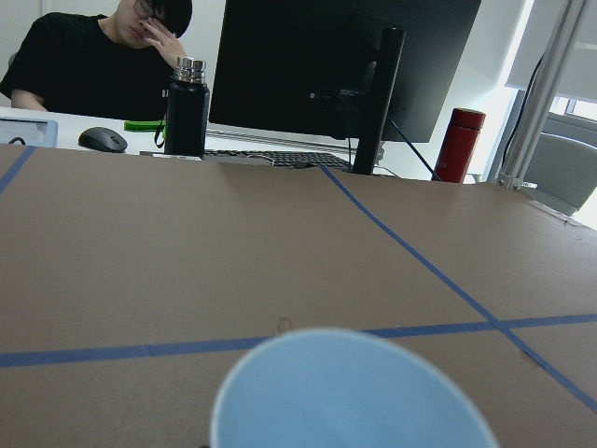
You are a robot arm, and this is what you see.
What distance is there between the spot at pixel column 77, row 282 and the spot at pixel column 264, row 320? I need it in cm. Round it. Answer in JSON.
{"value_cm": 13}
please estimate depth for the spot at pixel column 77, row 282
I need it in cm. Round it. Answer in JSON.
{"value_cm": 29}
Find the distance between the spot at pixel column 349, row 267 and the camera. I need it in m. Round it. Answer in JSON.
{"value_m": 0.39}
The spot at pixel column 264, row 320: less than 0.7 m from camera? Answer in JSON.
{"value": true}
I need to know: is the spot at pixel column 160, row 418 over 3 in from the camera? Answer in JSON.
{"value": true}
